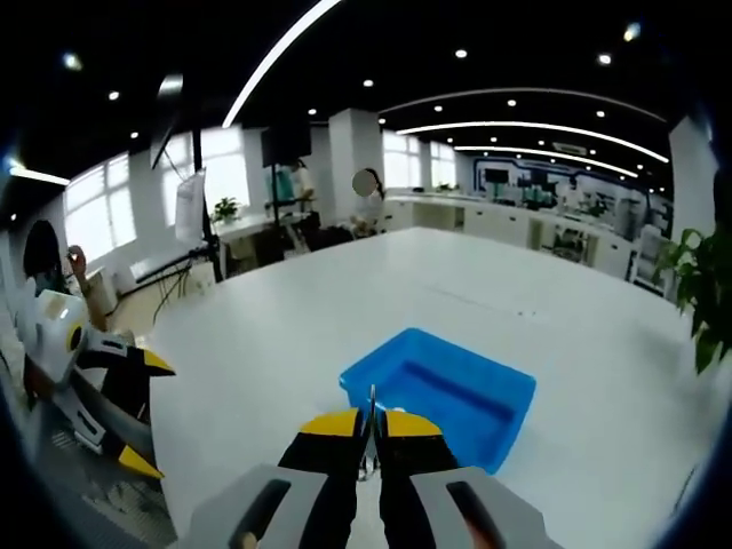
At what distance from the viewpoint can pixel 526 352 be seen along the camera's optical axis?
29.7 cm

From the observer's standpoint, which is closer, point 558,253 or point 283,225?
point 283,225

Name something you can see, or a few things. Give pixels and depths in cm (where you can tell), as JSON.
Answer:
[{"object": "container", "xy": [446, 395], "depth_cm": 24.9}, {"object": "tweezers", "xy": [372, 415]}]

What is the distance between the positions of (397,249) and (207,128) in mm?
4537

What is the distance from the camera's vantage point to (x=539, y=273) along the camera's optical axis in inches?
22.28

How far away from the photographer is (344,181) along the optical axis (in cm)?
410.1

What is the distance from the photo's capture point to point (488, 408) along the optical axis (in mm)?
220

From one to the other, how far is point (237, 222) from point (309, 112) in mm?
2804

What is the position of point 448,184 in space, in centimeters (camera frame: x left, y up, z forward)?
(-202.2, 276.5, 537.5)

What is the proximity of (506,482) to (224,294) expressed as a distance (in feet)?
2.161

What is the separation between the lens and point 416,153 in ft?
17.298

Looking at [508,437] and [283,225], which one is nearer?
[508,437]

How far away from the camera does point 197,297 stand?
0.536m

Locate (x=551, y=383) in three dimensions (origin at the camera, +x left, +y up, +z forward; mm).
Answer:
(-241, -116, 234)

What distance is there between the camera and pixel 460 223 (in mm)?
3755

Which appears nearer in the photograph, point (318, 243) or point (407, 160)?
point (318, 243)

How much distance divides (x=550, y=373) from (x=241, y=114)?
5.032m

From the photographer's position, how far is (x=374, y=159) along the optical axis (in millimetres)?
4083
